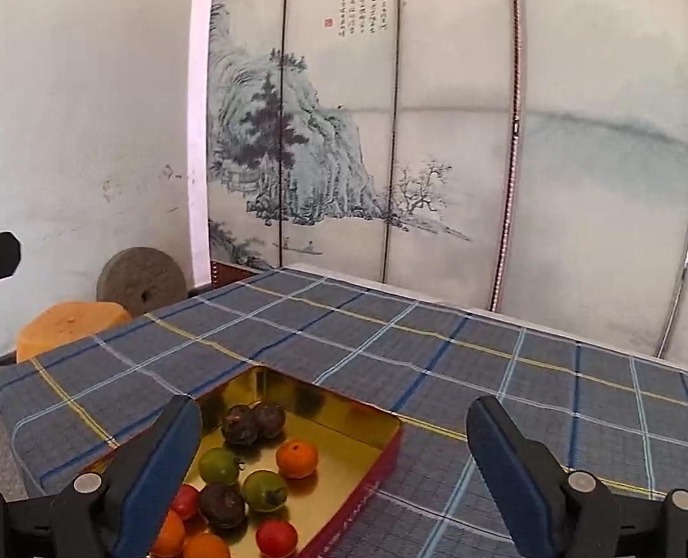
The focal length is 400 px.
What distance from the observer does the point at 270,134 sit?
5.011 ft

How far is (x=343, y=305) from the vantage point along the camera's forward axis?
69.3cm

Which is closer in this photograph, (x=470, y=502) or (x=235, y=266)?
(x=470, y=502)

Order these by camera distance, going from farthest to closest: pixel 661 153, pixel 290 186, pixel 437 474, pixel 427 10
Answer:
pixel 290 186 > pixel 427 10 > pixel 661 153 > pixel 437 474

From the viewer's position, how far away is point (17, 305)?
127.6 cm

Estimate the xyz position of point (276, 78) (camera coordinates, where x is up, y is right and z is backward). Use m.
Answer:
(0.804, -0.265, -1.445)

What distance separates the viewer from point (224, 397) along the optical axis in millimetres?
364

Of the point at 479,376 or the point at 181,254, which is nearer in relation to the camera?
the point at 479,376

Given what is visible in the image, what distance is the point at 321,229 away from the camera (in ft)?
4.959

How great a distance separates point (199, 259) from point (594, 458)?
6.266 feet

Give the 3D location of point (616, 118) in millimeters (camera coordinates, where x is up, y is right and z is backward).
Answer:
(382, 636, -722)

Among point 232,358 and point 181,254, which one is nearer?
point 232,358

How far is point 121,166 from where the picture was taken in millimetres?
1529

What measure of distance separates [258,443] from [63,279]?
158.8 centimetres

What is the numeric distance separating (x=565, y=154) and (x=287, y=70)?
1.075m

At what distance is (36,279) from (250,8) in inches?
58.34

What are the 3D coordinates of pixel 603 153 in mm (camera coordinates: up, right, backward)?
(299, 607, -764)

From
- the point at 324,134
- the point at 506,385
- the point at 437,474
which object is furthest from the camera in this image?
the point at 324,134

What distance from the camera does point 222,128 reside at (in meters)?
1.665

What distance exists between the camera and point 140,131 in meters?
1.556

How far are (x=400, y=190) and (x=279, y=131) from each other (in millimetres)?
580

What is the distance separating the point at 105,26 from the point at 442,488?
1956mm

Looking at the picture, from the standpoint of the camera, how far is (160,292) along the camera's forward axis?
1.669 m
